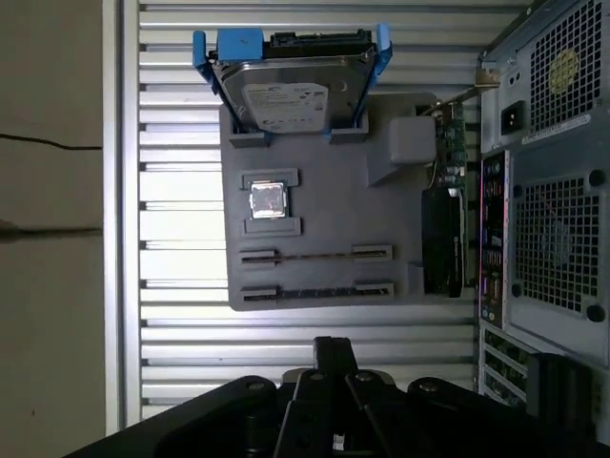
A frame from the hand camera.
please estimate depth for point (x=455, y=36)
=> Roughly 37.7cm from the viewpoint.
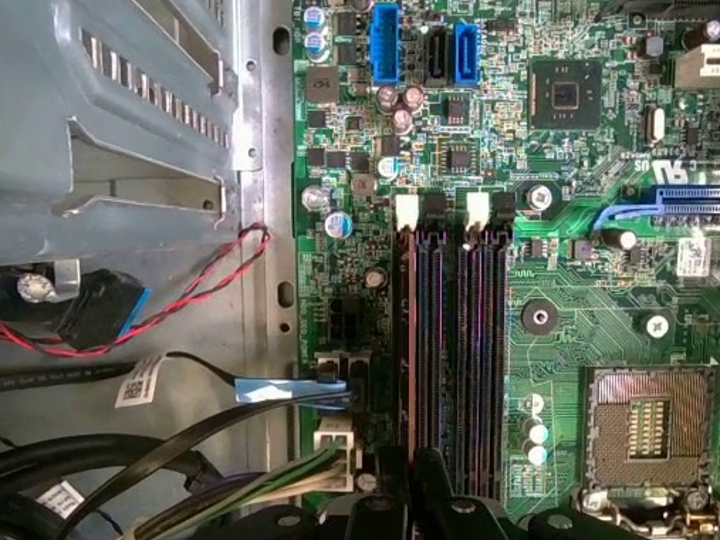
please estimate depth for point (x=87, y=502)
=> Roughly 15.3cm from the viewpoint.
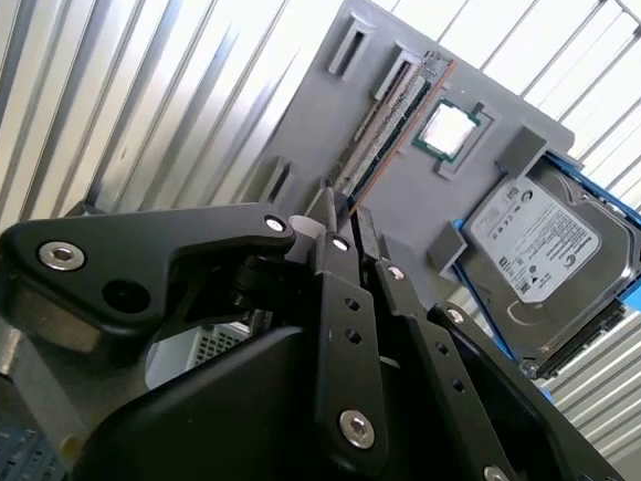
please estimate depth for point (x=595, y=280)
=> Roughly 23.8cm from the viewpoint.
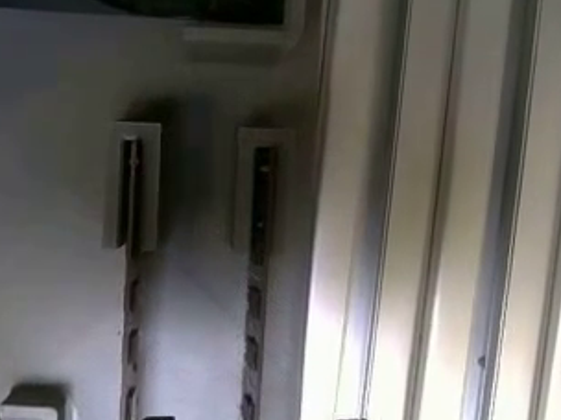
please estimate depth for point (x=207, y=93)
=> Roughly 21.7cm from the viewpoint.
